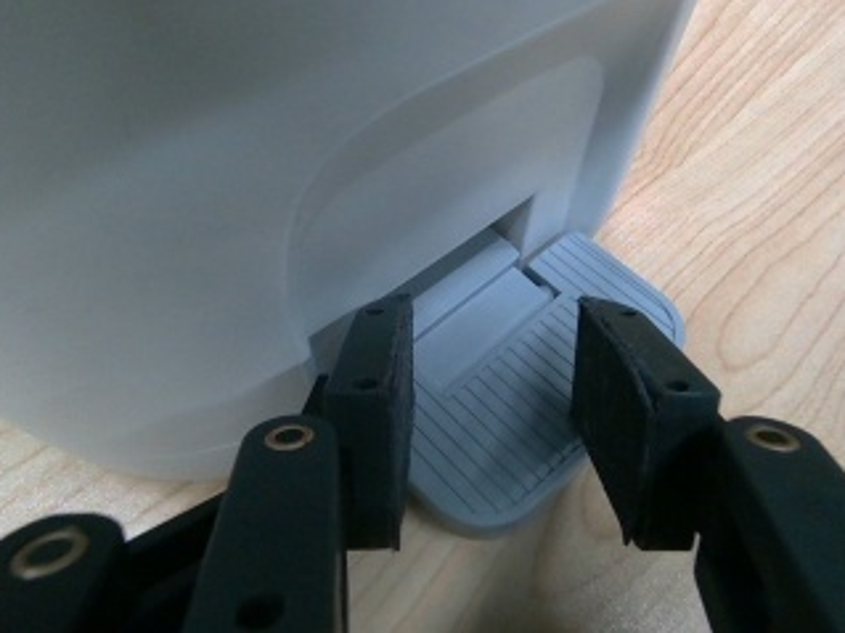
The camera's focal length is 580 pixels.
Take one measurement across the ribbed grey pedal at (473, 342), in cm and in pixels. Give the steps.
Real size ≈ 3.7 cm
Edges: (417, 297), (567, 419)
Size in pixels = √((567 − 417)² + (419 − 297)²) = 193 px
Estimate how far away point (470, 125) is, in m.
0.072
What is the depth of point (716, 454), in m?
0.068
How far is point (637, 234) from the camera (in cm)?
15.2
